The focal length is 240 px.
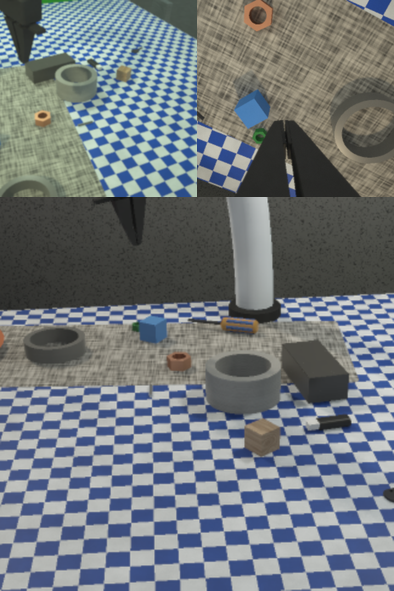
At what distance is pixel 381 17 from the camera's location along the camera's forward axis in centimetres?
28.6

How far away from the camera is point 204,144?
35.9cm

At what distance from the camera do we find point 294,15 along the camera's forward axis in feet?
0.927

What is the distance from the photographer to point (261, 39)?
0.294 m

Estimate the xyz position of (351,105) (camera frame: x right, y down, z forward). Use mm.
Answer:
(69, 8, 309)

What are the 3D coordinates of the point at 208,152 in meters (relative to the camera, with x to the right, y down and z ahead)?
(-0.136, 0.084, 0.366)

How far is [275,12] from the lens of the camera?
0.921 feet

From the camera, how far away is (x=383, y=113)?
338 mm

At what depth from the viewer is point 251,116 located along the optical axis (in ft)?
0.994

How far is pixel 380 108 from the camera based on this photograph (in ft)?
1.099

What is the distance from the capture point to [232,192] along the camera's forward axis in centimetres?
67.9
